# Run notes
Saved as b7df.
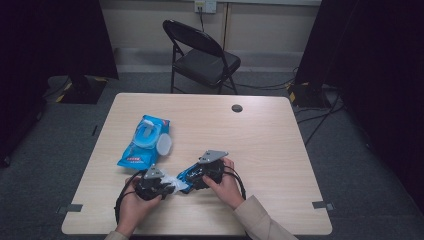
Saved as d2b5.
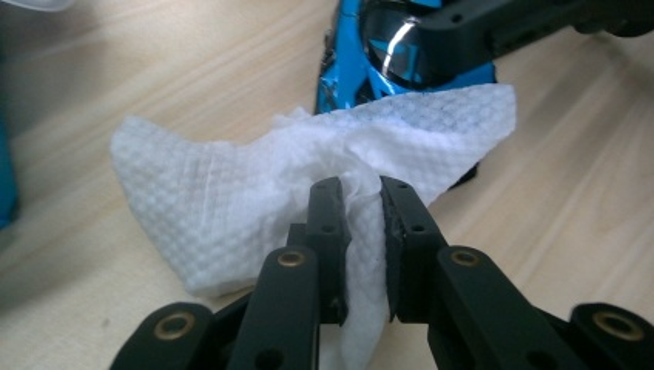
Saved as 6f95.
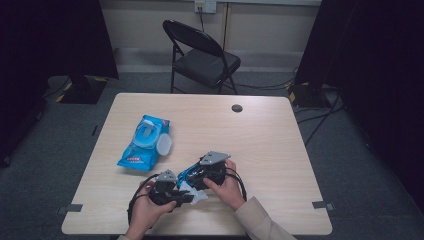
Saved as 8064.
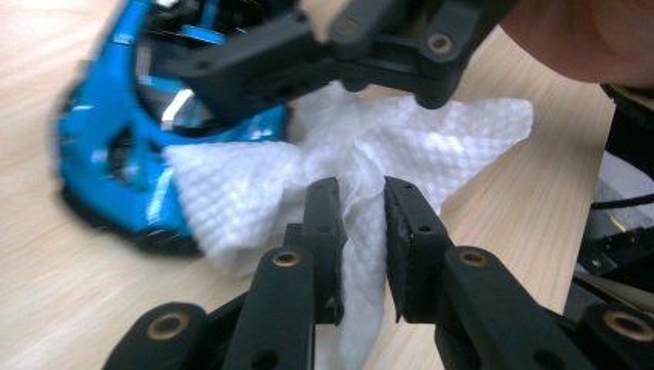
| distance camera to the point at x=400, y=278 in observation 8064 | 7.4cm |
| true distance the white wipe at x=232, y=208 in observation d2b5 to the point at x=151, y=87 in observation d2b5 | 7.8cm |
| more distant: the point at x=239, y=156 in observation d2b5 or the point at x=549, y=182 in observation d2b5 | The point at x=549, y=182 in observation d2b5 |
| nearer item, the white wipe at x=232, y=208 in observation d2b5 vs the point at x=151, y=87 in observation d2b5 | The white wipe at x=232, y=208 in observation d2b5 |
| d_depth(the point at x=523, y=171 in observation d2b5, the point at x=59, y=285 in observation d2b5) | 4.2cm |
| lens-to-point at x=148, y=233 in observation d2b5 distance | 9.8cm |
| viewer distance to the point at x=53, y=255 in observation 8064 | 9.8cm |
